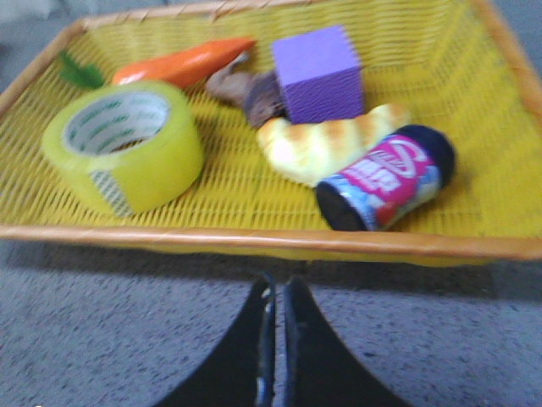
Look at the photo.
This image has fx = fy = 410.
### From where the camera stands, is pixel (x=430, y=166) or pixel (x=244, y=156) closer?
Pixel (x=430, y=166)

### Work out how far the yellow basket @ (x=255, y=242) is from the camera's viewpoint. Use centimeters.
20.2 centimeters

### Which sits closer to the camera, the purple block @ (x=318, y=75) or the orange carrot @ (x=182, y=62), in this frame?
The purple block

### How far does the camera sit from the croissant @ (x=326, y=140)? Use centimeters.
28.4 centimeters

